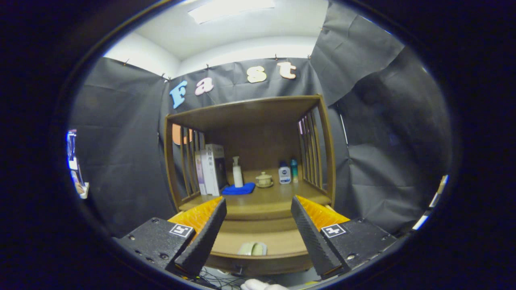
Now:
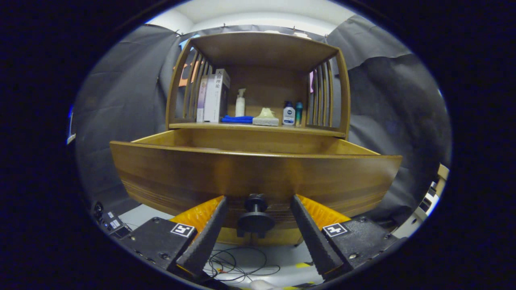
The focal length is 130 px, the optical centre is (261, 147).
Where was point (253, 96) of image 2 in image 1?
[248, 159]
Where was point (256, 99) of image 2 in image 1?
[252, 162]
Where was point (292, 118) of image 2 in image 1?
[287, 177]
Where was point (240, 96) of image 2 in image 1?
[235, 164]
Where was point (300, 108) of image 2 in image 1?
[295, 165]
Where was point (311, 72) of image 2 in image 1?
[299, 122]
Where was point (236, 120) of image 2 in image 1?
[235, 192]
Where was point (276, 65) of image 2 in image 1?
[263, 123]
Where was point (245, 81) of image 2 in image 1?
[237, 145]
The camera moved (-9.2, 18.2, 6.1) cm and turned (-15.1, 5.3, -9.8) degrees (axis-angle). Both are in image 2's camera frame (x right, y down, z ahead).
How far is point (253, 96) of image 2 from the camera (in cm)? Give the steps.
In image 1: (248, 159)
Lens distortion: too large to triangulate
Estimated depth ≈ 62.6 cm
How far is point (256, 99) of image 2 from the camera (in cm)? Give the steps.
In image 1: (252, 162)
Lens distortion: too large to triangulate
Estimated depth ≈ 63.0 cm
